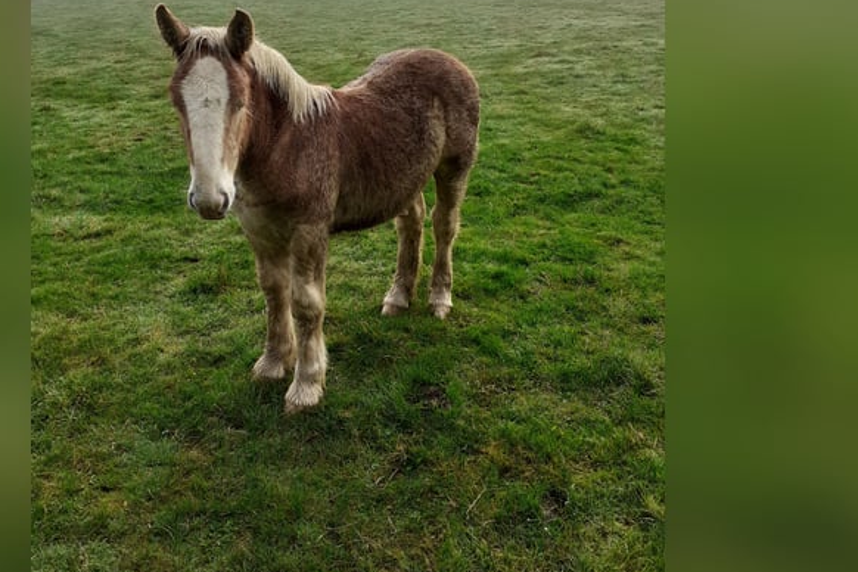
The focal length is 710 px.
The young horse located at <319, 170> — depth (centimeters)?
251.4
